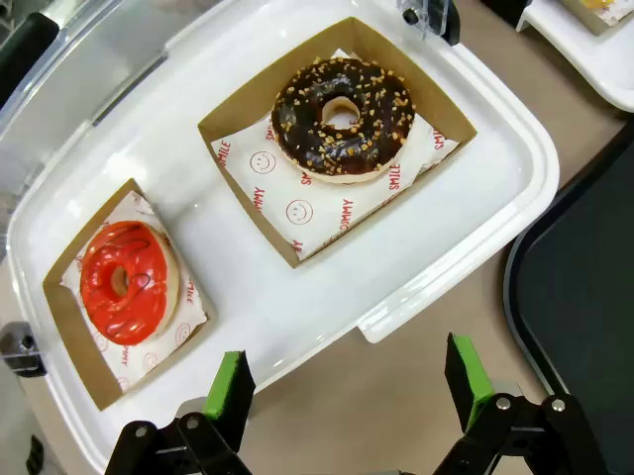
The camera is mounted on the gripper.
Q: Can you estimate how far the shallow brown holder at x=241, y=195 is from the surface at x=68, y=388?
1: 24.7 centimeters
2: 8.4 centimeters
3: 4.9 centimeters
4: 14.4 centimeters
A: 1
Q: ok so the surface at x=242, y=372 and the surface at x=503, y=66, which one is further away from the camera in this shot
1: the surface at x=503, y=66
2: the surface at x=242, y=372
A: 1
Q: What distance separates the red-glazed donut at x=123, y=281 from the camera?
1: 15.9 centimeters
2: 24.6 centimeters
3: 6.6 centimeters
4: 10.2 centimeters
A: 2
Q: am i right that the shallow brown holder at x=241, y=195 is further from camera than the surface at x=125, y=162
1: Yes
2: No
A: 2
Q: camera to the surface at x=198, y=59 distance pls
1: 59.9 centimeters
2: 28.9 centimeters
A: 2
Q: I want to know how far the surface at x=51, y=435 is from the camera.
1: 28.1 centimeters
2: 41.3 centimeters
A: 1
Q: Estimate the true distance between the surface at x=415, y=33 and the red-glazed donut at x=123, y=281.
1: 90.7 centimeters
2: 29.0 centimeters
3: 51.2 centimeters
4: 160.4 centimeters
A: 2
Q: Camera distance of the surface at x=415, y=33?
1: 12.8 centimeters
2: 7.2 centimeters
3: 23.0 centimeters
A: 3
